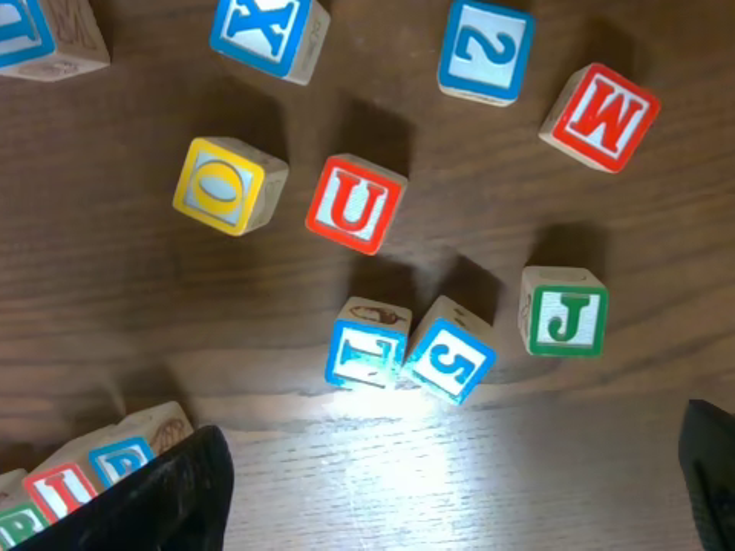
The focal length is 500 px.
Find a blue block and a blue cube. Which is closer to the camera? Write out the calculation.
Blue block: pixel (452, 360), depth ~ 20.5 cm
Blue cube: pixel (268, 32), depth ~ 17.4 cm
Depths: 17.4 < 20.5
Closer: blue cube
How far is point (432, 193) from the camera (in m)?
0.218
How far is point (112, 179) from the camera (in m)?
0.220
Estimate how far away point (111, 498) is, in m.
0.068
